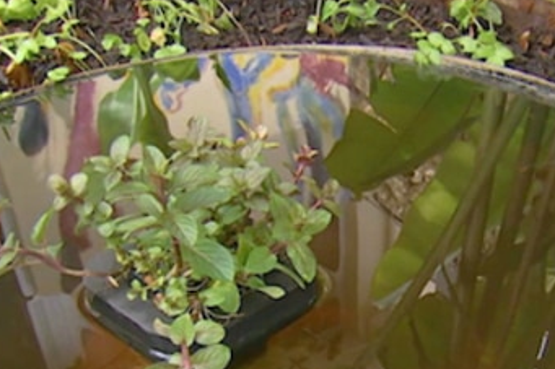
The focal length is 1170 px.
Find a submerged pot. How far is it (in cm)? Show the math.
Location: (235, 329)
Edge pixels: (98, 322), (314, 304)
Size in the image = √((314 - 98)² + (322 - 304)²) = 217 px
True size ≈ 12.7 cm
Distance from the camera = focal length · true size / size in the image = 1170 · 12.7 / 217 = 68.5 cm
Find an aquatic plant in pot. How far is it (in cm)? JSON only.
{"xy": [183, 252], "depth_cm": 64.4}
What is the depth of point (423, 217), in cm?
76.0
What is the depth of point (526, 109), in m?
0.868
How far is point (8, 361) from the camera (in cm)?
65.3
